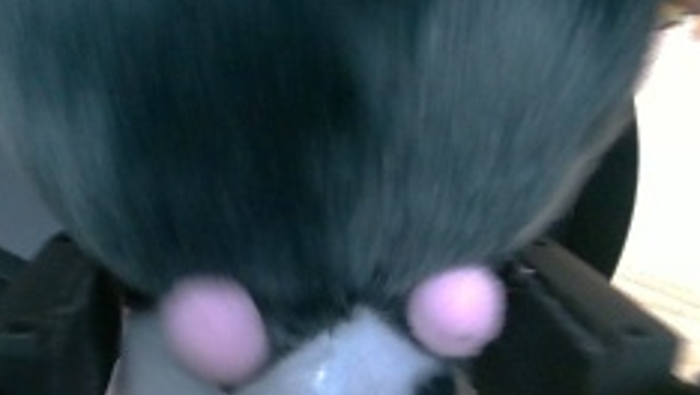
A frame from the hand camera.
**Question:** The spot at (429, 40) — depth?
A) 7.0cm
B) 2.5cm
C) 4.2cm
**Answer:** A

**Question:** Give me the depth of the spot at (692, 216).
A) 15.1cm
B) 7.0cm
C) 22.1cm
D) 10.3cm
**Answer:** C

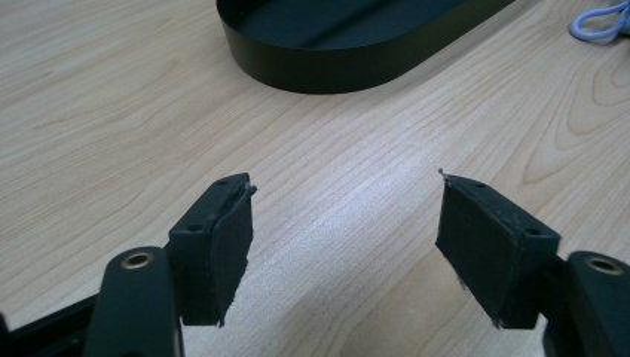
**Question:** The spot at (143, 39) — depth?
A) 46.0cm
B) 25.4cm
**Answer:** B

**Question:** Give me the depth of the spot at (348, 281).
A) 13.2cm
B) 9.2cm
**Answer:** A

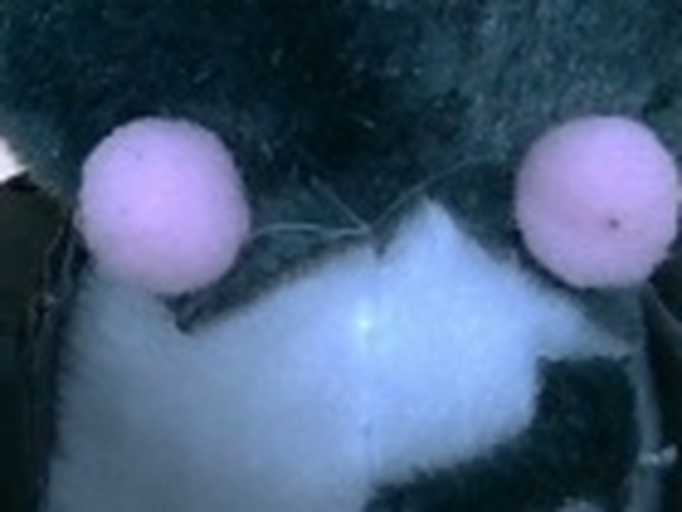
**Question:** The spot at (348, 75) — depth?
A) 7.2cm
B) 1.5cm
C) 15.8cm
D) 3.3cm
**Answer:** A

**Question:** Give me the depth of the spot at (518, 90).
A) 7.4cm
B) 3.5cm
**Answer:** A

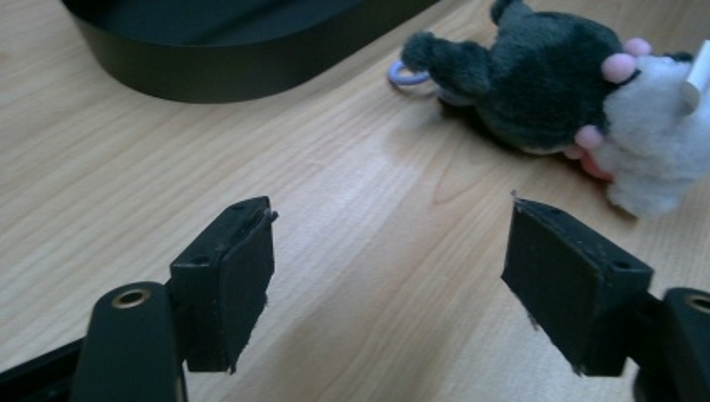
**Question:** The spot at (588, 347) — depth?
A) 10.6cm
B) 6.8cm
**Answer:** B

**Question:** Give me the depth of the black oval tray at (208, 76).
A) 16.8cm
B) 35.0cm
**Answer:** A

